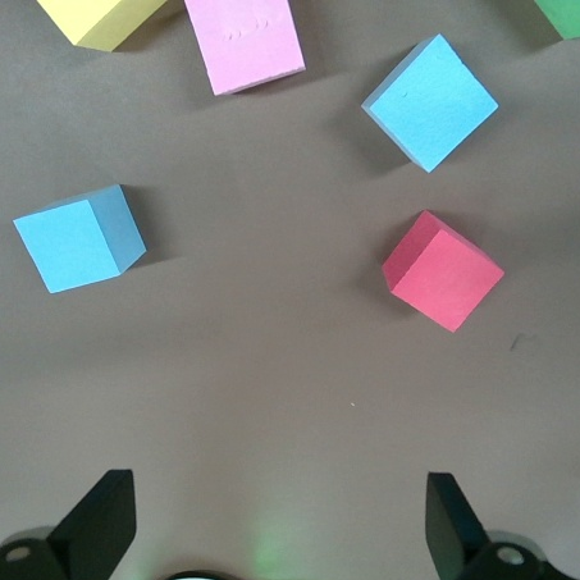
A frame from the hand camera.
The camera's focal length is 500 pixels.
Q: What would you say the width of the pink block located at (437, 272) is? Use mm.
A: 80 mm
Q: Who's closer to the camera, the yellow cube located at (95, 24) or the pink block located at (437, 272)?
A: the yellow cube
